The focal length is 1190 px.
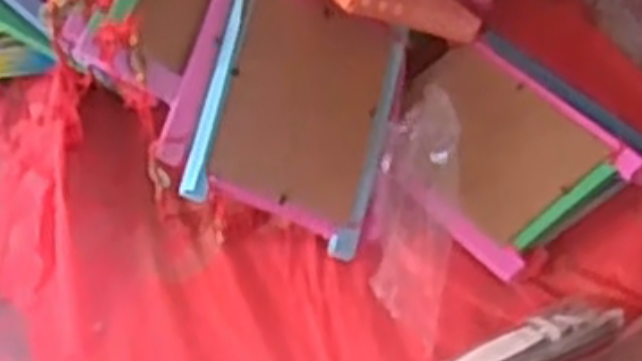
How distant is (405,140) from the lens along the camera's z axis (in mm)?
1009

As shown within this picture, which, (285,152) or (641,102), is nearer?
(285,152)

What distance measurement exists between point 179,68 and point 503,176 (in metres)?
0.28

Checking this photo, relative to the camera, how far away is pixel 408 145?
3.308 ft

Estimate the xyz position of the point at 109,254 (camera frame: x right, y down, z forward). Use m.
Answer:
(-0.178, 0.063, 1.002)

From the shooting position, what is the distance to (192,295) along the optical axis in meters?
0.98

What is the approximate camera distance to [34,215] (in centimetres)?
103.7

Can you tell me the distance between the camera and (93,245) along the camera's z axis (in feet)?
3.30

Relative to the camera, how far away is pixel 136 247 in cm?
100.9

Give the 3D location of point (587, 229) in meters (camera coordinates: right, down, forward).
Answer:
(0.225, 0.042, 1.004)

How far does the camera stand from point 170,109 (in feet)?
3.15

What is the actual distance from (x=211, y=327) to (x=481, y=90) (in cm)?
31.6

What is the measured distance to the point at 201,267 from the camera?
1.00 meters

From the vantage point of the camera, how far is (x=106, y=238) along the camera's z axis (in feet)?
3.33

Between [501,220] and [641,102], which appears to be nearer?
[501,220]

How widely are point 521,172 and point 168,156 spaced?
29.0 centimetres

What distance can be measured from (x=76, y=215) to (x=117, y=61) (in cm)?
15.4

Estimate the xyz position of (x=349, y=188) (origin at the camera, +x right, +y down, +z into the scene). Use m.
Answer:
(0.024, 0.007, 0.988)

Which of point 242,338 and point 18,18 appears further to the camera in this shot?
point 18,18

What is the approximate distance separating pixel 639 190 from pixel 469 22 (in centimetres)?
21.1

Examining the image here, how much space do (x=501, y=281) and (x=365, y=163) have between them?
15.1 cm
